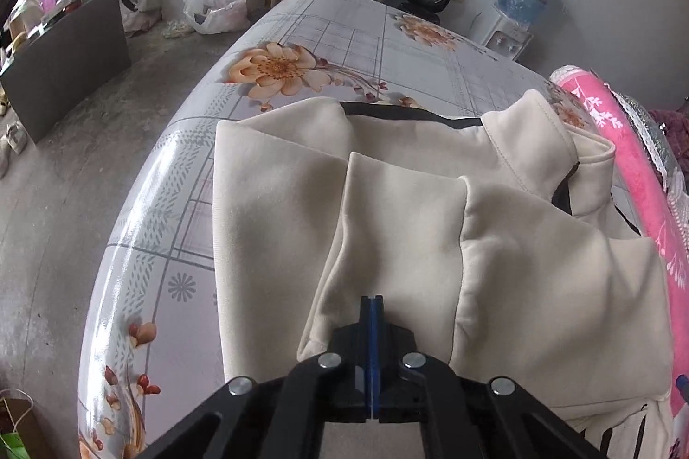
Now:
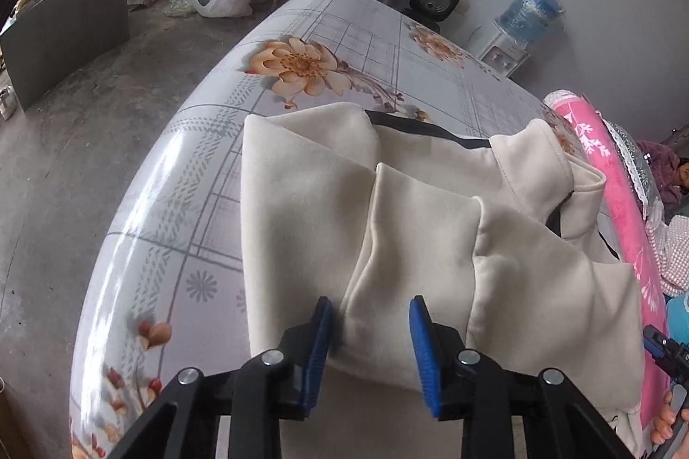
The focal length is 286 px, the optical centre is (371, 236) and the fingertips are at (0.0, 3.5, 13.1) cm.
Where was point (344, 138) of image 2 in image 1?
[315, 132]
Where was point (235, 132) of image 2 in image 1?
[212, 140]
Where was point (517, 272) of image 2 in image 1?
[515, 255]
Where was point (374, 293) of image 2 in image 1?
[348, 287]
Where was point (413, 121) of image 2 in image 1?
[397, 108]
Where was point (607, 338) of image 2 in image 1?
[629, 321]
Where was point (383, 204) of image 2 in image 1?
[354, 194]
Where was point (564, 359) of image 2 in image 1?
[579, 347]
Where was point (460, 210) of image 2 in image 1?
[443, 192]
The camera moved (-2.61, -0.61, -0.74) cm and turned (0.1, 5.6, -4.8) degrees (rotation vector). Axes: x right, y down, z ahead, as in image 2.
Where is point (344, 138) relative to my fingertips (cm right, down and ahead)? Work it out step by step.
Match in image 1: (315, 132)
Lens distortion: small
Without the rotation = (315, 132) rotated by (-0.1, -5.6, 4.8) degrees = (295, 125)
Shift in x = 295 - 344 = -49 px
Pixels from centre = 295 - 371 = -76 px
Depth = (focal length · move right - pixels from centre · move ahead) / shift = (286 · (-2.61) - (-76) · (-0.74)) / (-49) = (-746.46 - 56.24) / (-49) = -802.7 / (-49) = 16.4 cm
Right of the camera ≈ -1.6 cm
Down from the camera ≈ -5.8 cm
Offset = (right, down, depth) - fingertips = (-1.6, -5.8, 16.4) - (0.0, 3.5, 13.1) = (-1.6, -9.3, 3.3) cm
Between the fingers? no
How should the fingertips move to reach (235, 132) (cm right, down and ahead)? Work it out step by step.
Match in image 1: (212, 140)
Lens distortion: too large to triangulate
Depth by eye ≈ 14.7 cm
Right of the camera ≈ -8.0 cm
Down from the camera ≈ -6.1 cm
Offset = (right, down, depth) - fingertips = (-8.0, -6.1, 14.7) - (0.0, 3.5, 13.1) = (-8.0, -9.6, 1.6) cm
Between the fingers? no
